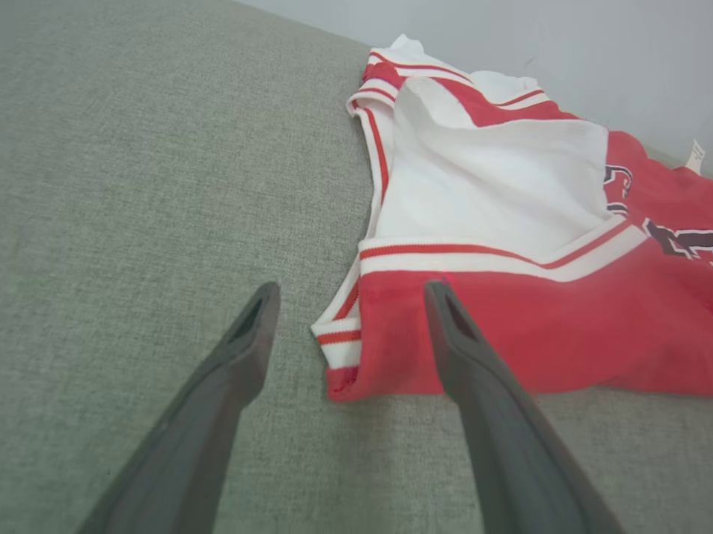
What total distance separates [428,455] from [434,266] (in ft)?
0.22

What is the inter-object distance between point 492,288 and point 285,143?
0.404 ft

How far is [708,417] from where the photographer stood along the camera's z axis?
0.17 meters

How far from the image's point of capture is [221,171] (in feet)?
0.53

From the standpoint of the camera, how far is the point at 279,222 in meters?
0.15

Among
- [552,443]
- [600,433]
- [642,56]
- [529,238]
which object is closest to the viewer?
[552,443]

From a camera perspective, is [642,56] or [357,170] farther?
[642,56]

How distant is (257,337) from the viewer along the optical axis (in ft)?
0.29

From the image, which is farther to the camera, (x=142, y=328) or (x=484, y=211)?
(x=484, y=211)

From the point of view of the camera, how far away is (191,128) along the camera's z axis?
0.569 ft

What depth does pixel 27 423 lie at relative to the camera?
0.303ft

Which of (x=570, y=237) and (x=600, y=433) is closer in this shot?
(x=600, y=433)

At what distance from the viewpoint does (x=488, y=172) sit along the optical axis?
0.18 meters

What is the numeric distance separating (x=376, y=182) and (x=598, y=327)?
0.386ft

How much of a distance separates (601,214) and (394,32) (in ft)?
1.39

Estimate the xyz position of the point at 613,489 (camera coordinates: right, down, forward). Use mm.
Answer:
(100, 87, 134)

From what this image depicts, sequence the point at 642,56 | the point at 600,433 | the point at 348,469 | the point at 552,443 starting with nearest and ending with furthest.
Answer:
the point at 552,443, the point at 348,469, the point at 600,433, the point at 642,56

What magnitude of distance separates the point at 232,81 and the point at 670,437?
28.7 centimetres

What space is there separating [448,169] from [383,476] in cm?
13.9

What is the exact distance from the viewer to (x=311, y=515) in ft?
0.34

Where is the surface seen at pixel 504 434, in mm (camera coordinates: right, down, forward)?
(27, 30, 64)

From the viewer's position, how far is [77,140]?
15.0 centimetres

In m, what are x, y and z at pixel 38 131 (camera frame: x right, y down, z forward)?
(-0.136, -0.058, 0.148)
